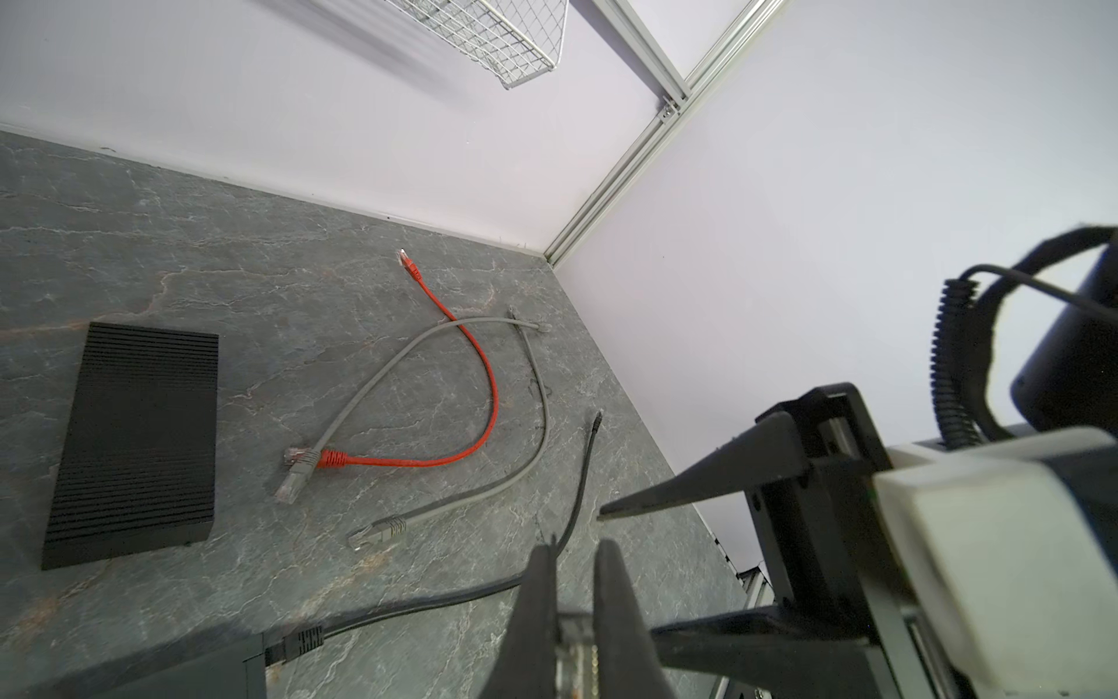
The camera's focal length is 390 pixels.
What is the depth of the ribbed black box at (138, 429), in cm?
24.0
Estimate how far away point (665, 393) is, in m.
0.802
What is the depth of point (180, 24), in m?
0.344
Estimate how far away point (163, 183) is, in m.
0.378
